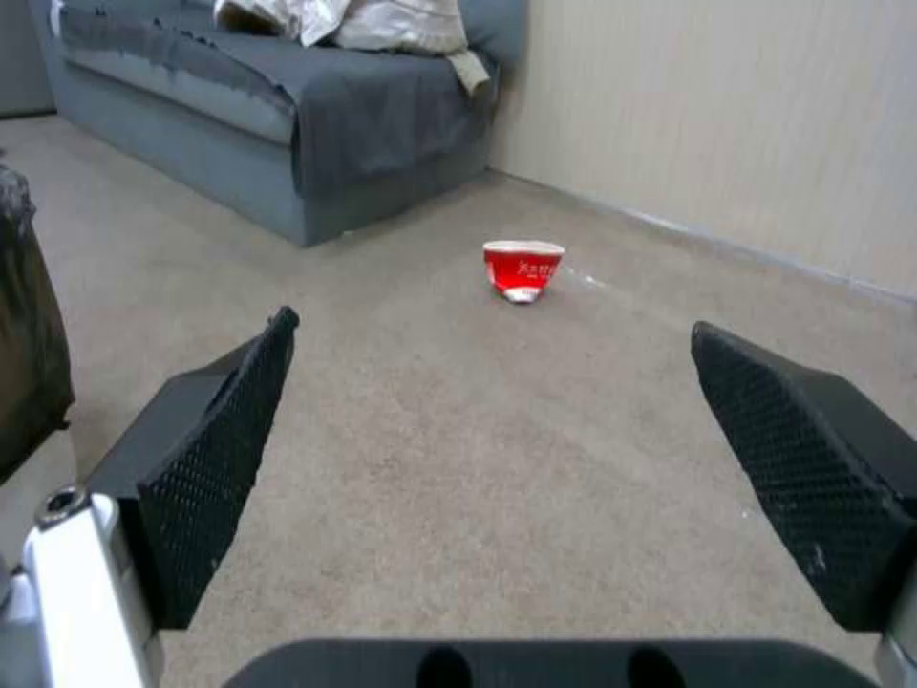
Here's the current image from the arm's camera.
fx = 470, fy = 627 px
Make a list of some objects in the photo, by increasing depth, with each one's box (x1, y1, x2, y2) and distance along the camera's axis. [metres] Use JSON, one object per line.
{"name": "gray sofa", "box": [29, 0, 522, 246], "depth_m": 0.903}
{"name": "red paper cup", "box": [483, 241, 565, 304], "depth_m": 0.905}

